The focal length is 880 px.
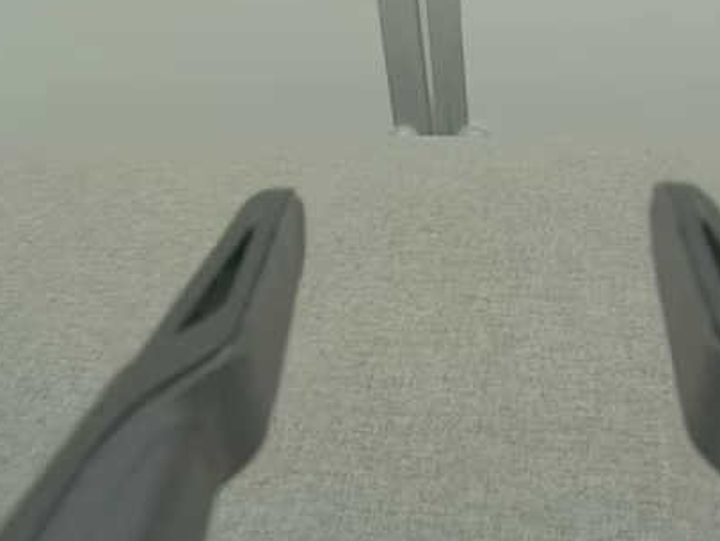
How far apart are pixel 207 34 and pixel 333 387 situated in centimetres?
61.5

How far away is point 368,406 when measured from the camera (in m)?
0.321

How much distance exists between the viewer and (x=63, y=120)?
0.959 meters

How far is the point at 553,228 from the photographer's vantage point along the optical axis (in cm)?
40.1

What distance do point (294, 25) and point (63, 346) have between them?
52.9 cm

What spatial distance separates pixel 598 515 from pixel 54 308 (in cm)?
24.9

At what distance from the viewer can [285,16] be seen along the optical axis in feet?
2.724

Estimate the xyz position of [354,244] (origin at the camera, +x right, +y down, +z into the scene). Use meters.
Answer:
(-0.002, -0.012, 0.411)

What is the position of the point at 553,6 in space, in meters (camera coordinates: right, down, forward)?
(0.173, -0.235, 0.755)

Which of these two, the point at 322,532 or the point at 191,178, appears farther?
the point at 191,178

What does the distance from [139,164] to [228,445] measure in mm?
474

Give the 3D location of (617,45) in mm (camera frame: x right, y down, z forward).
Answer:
(232, -201, 761)

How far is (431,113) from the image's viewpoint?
84.2 centimetres

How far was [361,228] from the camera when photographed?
1.388 feet

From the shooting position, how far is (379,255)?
400 mm

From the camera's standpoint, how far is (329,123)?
0.884 m

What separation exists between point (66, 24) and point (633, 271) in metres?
0.719

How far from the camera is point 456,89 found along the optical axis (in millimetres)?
828

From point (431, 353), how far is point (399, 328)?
21mm
